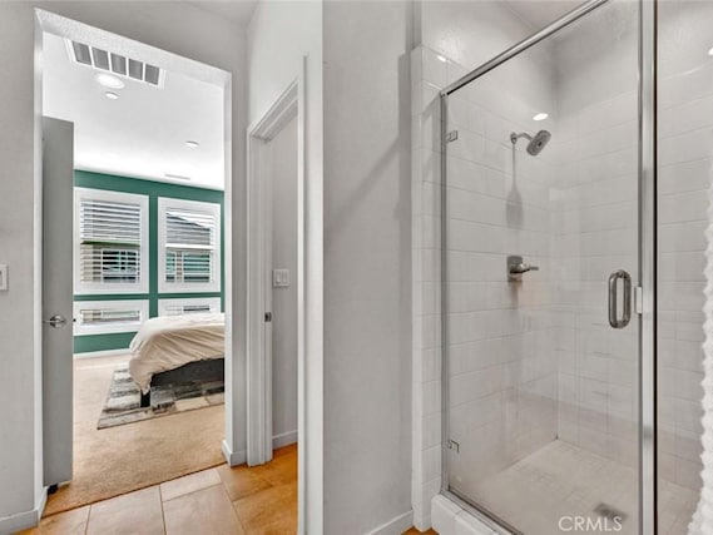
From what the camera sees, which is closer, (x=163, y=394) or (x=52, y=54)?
(x=52, y=54)

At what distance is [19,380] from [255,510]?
1.24m

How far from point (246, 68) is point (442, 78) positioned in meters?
1.28

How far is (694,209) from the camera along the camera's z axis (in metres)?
1.32

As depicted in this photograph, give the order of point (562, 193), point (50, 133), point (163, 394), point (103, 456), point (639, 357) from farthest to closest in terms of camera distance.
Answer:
point (163, 394), point (103, 456), point (50, 133), point (562, 193), point (639, 357)

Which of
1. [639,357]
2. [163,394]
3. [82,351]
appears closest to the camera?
[639,357]

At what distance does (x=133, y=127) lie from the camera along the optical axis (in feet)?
11.8

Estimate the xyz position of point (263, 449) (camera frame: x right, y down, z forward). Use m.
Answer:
(-0.57, 1.11, 2.10)

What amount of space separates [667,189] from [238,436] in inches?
97.1

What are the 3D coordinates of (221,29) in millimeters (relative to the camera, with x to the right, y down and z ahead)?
(-823, -1450, 2094)

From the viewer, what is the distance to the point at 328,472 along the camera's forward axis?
133cm

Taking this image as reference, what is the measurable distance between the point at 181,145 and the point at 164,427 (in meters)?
3.11

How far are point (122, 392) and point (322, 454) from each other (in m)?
3.06

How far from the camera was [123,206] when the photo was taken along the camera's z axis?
17.2 feet

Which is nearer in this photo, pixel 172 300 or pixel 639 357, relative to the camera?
pixel 639 357

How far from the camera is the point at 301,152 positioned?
1.48m

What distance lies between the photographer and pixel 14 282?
157 cm

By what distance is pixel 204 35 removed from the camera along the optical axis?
2.05 m

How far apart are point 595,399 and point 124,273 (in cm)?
595

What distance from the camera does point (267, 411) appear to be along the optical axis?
6.89ft

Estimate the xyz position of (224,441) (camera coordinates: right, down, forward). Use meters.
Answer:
(-0.85, 1.13, 2.23)

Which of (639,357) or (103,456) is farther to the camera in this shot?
(103,456)

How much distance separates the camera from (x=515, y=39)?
209 centimetres
